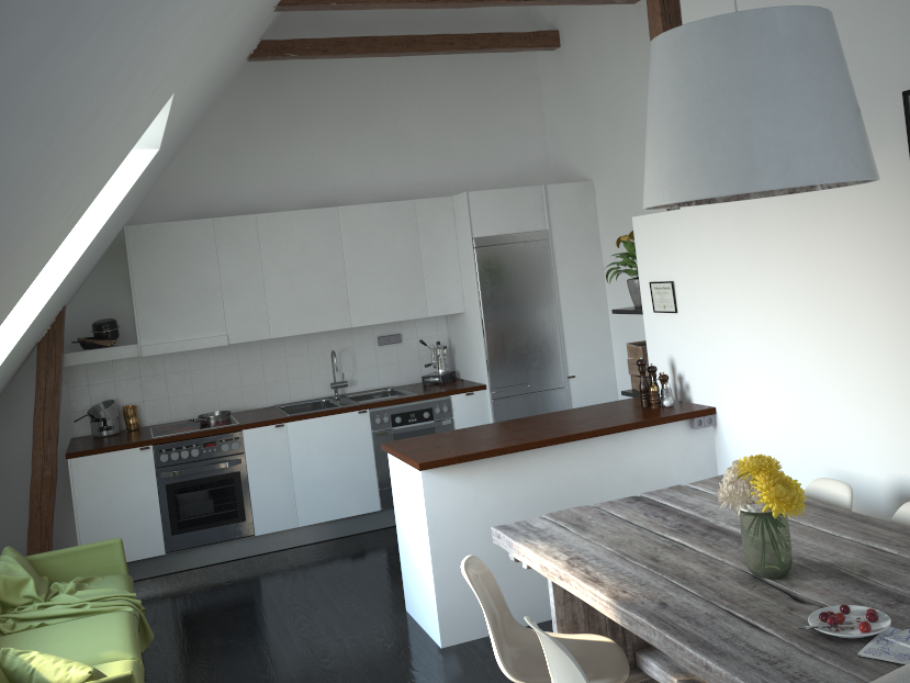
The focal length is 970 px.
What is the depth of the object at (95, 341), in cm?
678.2
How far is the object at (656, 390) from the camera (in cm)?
544.5
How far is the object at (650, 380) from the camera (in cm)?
552.7
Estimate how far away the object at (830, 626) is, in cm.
252.2
